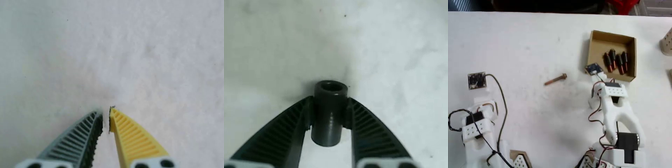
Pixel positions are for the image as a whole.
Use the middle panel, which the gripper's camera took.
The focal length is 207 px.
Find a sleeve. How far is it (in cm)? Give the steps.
Position in the image: (328, 118)
Endpoints: (327, 146), (332, 80)
Size in pixels = sqrt((332 - 327)^2 + (146 - 80)^2) = 66 px
True size: about 4.1 cm
Distance = focal length * true size / size in pixels = 207 * 4.1 / 66 = 12.9 cm
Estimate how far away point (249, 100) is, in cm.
13.8
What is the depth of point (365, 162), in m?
0.08
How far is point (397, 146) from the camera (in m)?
0.09
